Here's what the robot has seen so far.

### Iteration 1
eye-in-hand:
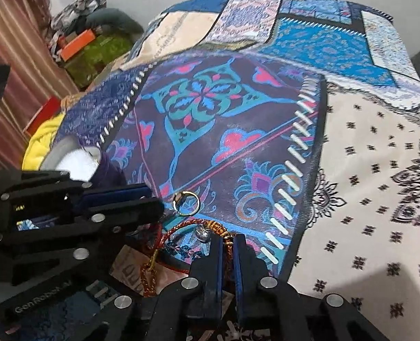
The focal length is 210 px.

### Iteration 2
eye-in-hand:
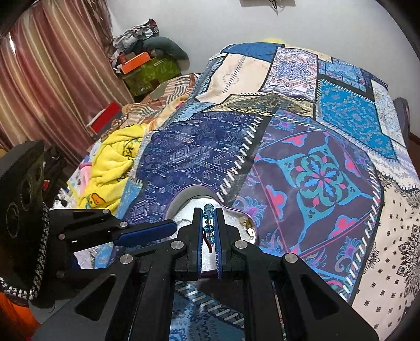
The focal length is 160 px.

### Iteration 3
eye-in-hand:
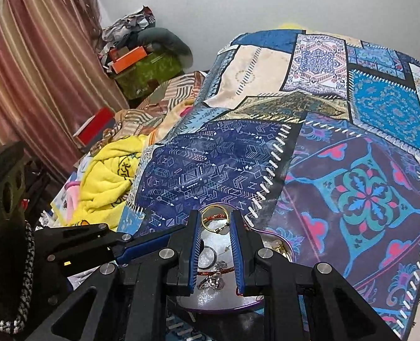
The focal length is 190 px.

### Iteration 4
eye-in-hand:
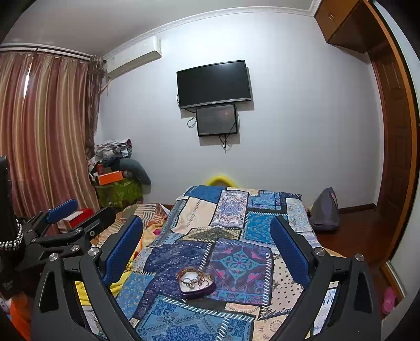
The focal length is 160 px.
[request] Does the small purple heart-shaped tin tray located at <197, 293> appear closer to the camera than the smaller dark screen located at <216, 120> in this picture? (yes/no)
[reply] Yes.
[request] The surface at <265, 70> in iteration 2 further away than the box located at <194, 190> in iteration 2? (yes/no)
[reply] Yes.
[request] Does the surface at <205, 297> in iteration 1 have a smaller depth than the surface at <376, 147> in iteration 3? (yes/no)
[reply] Yes.
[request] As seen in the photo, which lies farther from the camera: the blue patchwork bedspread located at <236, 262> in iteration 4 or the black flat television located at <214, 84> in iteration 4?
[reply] black flat television
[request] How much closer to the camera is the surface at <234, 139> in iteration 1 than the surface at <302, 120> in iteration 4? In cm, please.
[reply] 117.6
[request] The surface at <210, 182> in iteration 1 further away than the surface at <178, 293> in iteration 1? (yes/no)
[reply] Yes.
